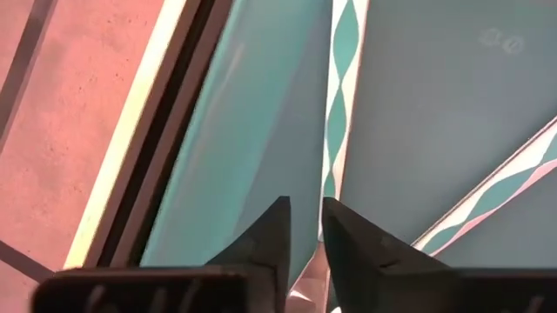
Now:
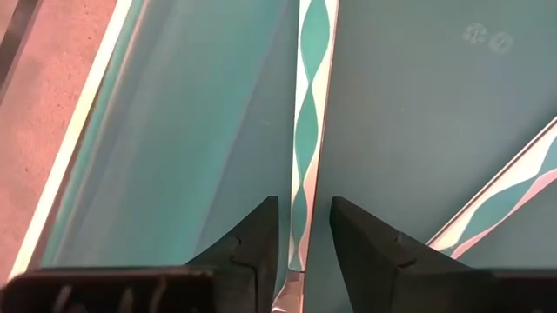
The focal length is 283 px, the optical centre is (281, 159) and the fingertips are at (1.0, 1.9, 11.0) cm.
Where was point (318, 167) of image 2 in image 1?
[346, 155]
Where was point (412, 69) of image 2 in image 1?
[431, 70]
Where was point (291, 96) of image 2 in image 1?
[322, 93]
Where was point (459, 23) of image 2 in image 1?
[477, 28]
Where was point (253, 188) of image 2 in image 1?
[287, 174]
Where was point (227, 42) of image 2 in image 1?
[268, 49]
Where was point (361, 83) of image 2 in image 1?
[385, 83]
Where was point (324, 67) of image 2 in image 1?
[353, 68]
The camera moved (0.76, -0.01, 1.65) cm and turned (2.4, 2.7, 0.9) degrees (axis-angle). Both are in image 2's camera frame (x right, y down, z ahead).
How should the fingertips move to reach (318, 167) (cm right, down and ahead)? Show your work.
Same point in image 1: (346, 155)
Lens distortion: small
Without the rotation = (346, 155) rotated by (-2.4, -2.7, -0.9) degrees = (332, 166)
Shift in x = 332 - 318 = 14 px
Pixels from centre = 332 - 281 = 51 px
Depth = (focal length * move right - pixels from centre * move ahead) / shift = (283 * 0.76 - 51 * 1.65) / 14 = (215.08 - 84.15) / 14 = 130.93 / 14 = 9.4 cm
Right of the camera = (x - centre x) * depth / focal length = (318 - 281) * 9.4 / 283 = 1.2 cm
Down from the camera = (y - centre y) * depth / focal length = (167 - 159) * 9.4 / 283 = 0.3 cm
Offset = (right, down, depth) - fingertips = (1.2, 0.3, 9.4) - (1.0, 1.9, 11.0) = (0.2, -1.6, -1.6) cm
If I closed now, would that point be between the fingertips? no
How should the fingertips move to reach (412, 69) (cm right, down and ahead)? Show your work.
Same point in image 1: (431, 70)
Lens distortion: small, but the shift is too small to rely on once the turn is undone
Depth: about 9.7 cm
Right of the camera = (x - centre x) * depth / focal length = (412 - 281) * 9.7 / 283 = 4.5 cm
Down from the camera = (y - centre y) * depth / focal length = (69 - 159) * 9.7 / 283 = -3.1 cm
Offset = (right, down, depth) - fingertips = (4.5, -3.1, 9.7) - (1.0, 1.9, 11.0) = (3.5, -5.0, -1.3) cm
If I closed now, would that point be between the fingertips? no
